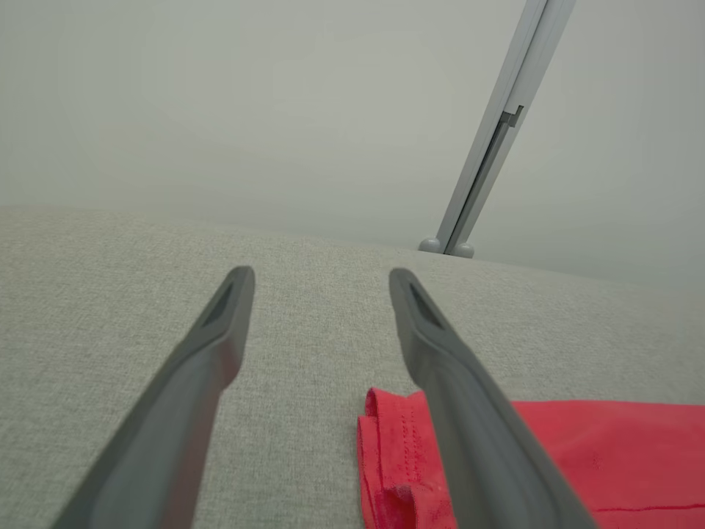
How far away from the viewer does the surface at [226, 366] sit? 3.1 inches.
Out of the surface at [265, 99] and the surface at [588, 192], which one is the farther away? That would be the surface at [588, 192].
Determine the distance from the surface at [669, 464] to the surface at [66, 199]. Estimated: 34.6 inches.
Who is nearer to the camera, the surface at [66, 199] or the surface at [326, 40]? Looks like the surface at [326, 40].
